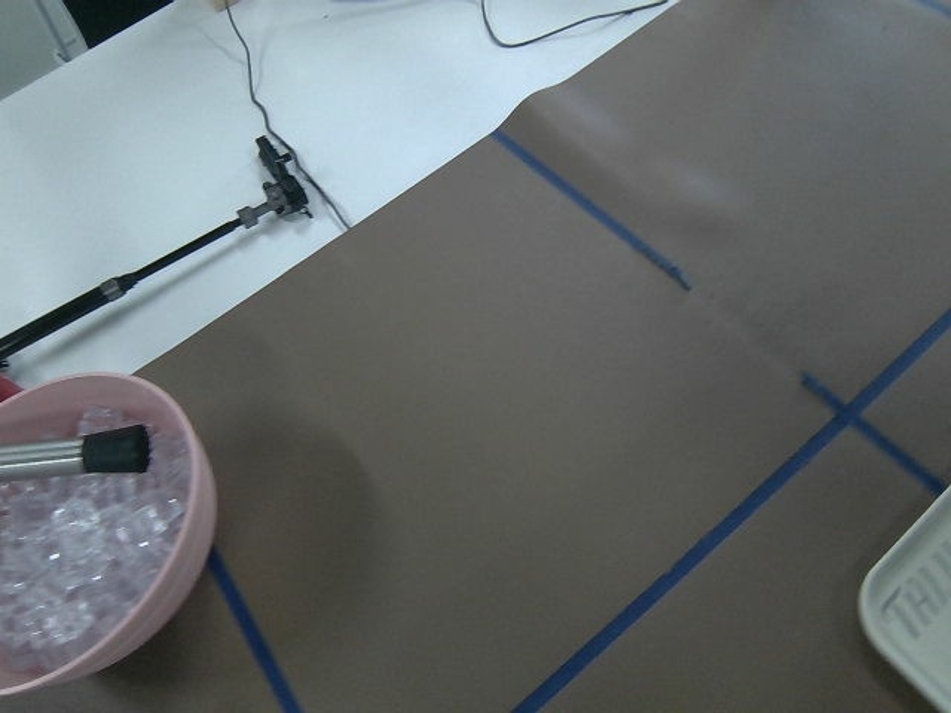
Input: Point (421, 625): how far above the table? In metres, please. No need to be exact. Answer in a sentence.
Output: Its height is 0.00 m.
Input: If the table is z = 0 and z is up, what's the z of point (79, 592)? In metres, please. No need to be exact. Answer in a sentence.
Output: Its height is 0.04 m.
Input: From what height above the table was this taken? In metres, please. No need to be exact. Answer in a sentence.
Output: It's 0.47 m up.
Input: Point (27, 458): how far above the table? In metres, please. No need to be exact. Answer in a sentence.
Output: It's 0.11 m up.
